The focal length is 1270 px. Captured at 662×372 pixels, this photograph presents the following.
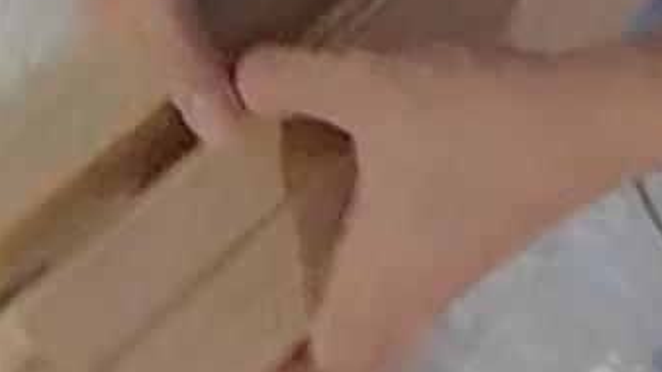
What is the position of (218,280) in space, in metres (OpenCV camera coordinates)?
(-0.033, 0.028, 0.375)

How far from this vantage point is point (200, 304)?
0.372m

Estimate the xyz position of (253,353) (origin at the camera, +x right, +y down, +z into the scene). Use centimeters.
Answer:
(-2.3, 4.9, 37.5)

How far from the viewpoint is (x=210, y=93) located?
0.379m

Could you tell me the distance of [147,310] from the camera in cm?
36.7

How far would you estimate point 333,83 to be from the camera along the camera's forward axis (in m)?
0.366

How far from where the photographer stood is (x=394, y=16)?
0.437m

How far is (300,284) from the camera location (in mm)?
382

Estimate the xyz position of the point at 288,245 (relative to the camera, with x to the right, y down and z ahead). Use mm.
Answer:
(-13, 18, 382)

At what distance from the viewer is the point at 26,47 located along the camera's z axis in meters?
1.383

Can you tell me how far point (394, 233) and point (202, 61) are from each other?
0.255ft

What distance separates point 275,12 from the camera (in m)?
0.436

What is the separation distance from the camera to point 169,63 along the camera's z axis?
38.3 cm
